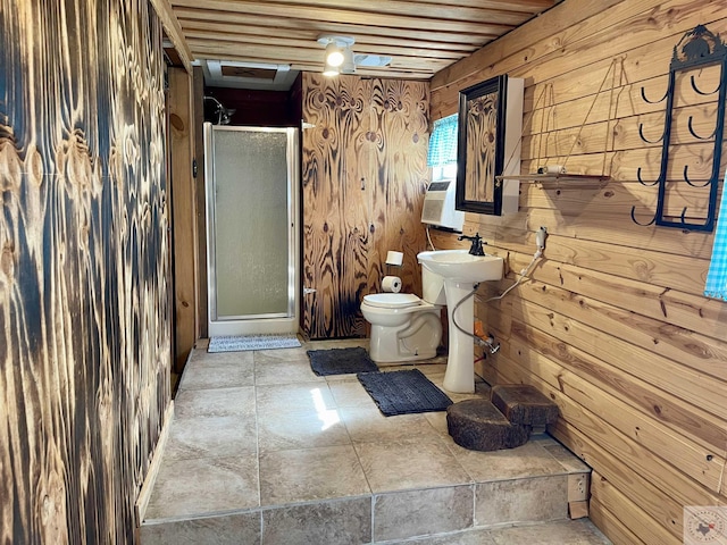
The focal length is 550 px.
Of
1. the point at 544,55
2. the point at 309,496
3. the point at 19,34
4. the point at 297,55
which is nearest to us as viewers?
the point at 19,34

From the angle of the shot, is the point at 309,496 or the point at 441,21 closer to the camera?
the point at 309,496

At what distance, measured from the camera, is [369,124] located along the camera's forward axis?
4.27 metres

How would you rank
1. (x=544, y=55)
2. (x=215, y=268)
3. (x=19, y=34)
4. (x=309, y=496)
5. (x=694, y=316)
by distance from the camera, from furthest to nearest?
(x=215, y=268)
(x=544, y=55)
(x=309, y=496)
(x=694, y=316)
(x=19, y=34)

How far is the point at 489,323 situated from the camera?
3.31 m

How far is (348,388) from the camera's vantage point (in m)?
3.29

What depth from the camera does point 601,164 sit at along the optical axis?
7.43 ft

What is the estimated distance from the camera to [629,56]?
2092mm

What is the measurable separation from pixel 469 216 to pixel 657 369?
187cm

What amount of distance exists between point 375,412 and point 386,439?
32cm

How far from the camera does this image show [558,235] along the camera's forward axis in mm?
2570

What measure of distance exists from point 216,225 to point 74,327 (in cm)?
311

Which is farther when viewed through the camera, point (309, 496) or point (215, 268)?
point (215, 268)

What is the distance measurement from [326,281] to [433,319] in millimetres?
982

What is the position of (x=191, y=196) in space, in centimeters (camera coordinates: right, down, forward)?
(-126, -55, 400)

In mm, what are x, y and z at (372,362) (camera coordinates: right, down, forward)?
(59, 625, 3771)

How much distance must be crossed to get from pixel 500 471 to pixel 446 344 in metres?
1.77

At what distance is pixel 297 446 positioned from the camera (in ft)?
8.33

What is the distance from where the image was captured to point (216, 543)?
2.03 meters

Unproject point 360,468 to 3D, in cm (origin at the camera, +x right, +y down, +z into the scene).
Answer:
(-1, 84, 235)

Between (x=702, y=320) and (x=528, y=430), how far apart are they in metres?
1.07

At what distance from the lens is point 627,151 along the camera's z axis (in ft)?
6.91

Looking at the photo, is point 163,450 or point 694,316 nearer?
point 694,316
